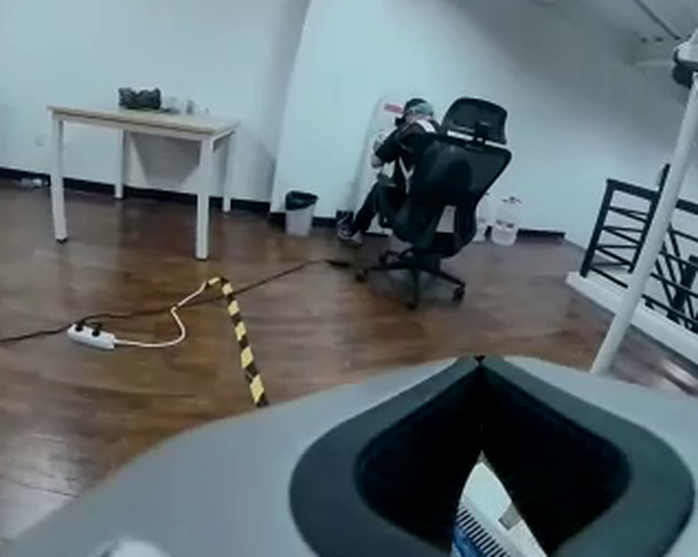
estimated 3D distance, the point at (x=565, y=209) to the point at (x=321, y=112):
3.21 m.
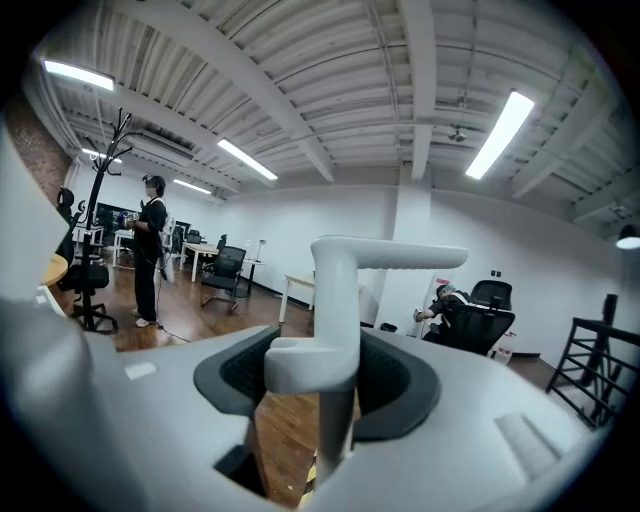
estimated 3D distance, the point at (x=358, y=227) to the point at (x=285, y=255):
1.71 m.
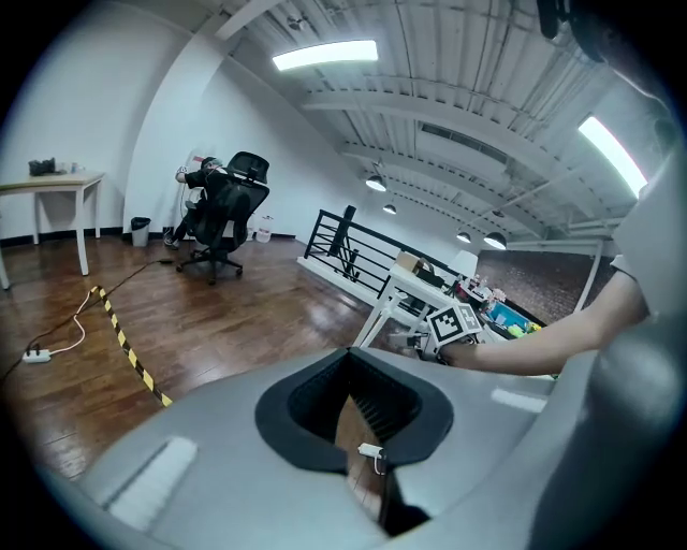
estimated 3D distance, the point at (x=306, y=130) to the point at (x=433, y=214):
4.59 m.
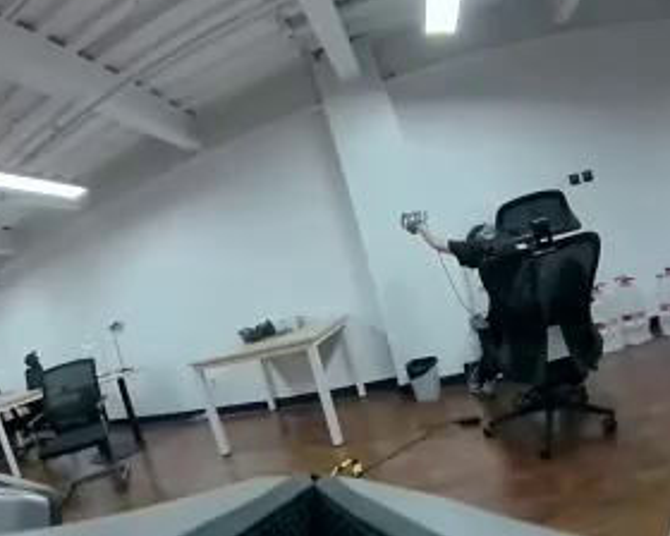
estimated 3D distance, the point at (x=587, y=144) to the point at (x=262, y=467):
3.49 m.
